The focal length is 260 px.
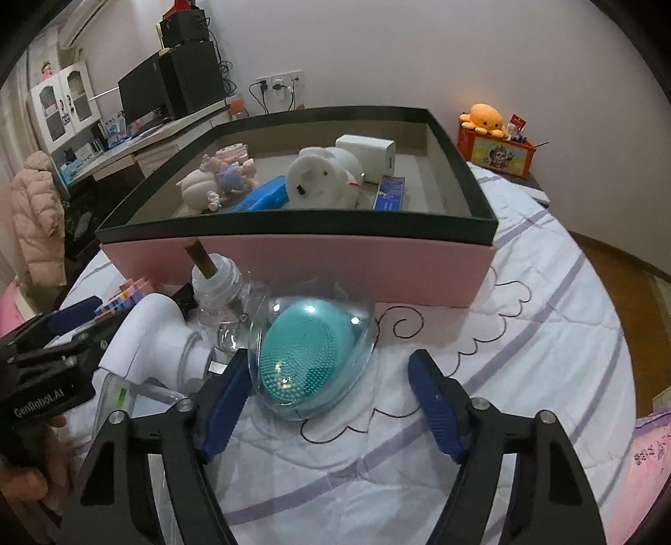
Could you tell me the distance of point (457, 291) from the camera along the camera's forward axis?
125mm

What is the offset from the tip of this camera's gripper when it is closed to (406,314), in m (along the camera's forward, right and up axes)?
(0.007, 0.040, 0.022)

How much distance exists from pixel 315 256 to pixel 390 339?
56 mm

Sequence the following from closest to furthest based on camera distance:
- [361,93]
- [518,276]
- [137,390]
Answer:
[137,390]
[518,276]
[361,93]

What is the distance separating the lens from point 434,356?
119 mm

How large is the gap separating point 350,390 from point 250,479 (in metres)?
0.07

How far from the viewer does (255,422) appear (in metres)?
0.11

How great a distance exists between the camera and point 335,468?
0.299 ft

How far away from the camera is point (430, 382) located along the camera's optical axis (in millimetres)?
89

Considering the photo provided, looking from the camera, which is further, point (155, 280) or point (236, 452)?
point (155, 280)

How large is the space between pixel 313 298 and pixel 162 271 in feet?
0.40

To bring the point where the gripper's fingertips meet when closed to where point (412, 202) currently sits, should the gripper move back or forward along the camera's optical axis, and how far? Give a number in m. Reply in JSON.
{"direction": "forward", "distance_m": 0.067}

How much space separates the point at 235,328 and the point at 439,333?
0.347ft

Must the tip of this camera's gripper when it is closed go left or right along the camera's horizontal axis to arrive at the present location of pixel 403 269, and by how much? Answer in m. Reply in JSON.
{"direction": "right", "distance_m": 0.034}

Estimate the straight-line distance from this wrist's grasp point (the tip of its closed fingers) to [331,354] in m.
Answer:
0.03

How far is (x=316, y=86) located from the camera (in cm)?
94.4

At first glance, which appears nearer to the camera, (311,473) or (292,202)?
(311,473)

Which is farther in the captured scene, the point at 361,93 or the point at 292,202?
the point at 361,93

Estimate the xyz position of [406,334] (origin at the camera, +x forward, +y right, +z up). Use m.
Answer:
(0.129, 0.039, -0.025)

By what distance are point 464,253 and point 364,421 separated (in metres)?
0.09

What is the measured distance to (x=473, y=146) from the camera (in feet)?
2.65

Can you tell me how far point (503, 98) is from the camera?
0.73 m

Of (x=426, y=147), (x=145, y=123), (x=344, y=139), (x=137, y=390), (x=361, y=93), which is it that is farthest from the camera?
(x=145, y=123)

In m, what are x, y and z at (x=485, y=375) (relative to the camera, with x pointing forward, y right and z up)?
(0.107, 0.077, -0.044)

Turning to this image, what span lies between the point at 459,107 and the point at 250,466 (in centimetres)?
132.6

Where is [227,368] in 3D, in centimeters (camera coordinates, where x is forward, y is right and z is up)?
(9.4, -4.1, -3.2)

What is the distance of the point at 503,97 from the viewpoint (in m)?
0.72
